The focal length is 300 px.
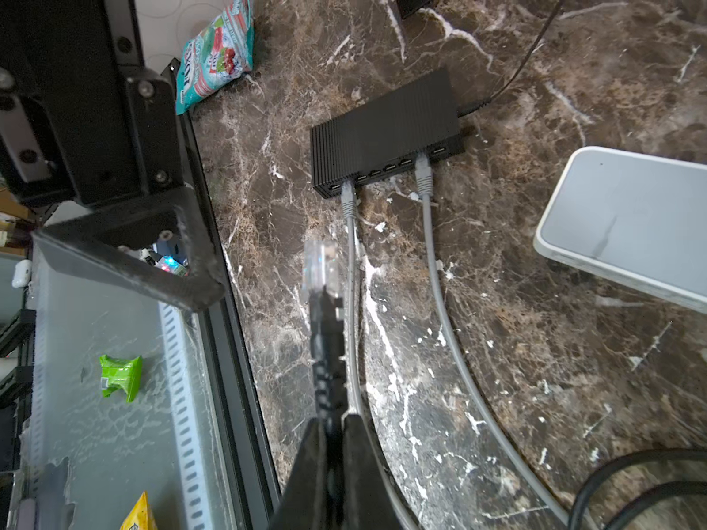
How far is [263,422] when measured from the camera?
29.7 cm

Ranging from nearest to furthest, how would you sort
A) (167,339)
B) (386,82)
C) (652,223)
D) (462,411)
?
(652,223) → (462,411) → (386,82) → (167,339)

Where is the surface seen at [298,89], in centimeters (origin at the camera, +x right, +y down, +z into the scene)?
(-7.0, -20.6, 36.8)

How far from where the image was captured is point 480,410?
0.706ft

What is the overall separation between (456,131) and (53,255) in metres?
0.26

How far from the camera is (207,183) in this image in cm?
41.3

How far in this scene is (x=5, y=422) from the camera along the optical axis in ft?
1.78

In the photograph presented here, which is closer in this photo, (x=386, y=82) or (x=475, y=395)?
(x=475, y=395)

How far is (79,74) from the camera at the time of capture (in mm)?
108

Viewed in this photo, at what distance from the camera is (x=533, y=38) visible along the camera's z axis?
256mm

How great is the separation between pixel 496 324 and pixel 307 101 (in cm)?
30.8

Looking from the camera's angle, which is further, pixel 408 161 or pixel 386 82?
pixel 386 82

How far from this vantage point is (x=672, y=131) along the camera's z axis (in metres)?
0.21

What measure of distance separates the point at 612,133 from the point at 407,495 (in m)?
0.29

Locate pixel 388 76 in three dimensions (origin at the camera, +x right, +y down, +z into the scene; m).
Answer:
(0.036, -0.185, 0.312)

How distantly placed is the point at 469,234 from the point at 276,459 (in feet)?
0.86

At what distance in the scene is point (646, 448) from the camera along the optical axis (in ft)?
0.60
